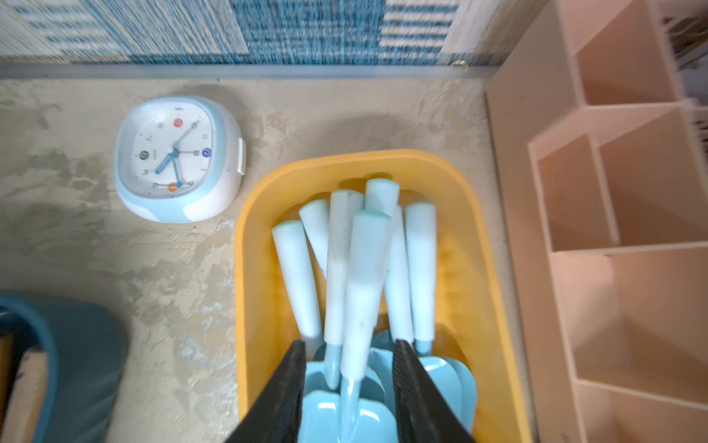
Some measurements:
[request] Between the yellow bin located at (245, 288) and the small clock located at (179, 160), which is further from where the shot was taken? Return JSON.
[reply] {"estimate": "small clock"}
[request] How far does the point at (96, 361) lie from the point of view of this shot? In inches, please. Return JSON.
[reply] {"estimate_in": 6.9}
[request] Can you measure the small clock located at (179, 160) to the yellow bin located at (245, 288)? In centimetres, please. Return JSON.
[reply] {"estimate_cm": 12.8}
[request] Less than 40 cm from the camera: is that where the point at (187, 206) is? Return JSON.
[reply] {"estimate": true}
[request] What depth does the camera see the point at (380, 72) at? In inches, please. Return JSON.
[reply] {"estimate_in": 11.1}
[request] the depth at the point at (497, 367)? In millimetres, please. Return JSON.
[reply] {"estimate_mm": 159}
